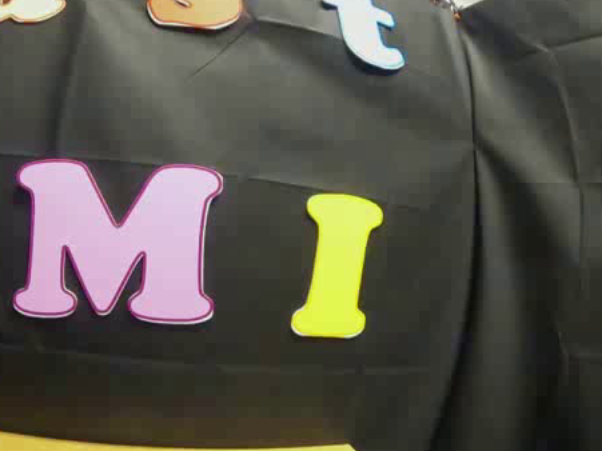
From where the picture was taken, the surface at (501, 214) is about 39 inches away.
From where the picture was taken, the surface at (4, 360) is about 24 inches away.
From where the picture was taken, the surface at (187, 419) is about 29 inches away.
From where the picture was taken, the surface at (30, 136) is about 25 inches away.
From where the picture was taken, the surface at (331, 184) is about 33 inches away.
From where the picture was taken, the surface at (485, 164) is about 41 inches away.
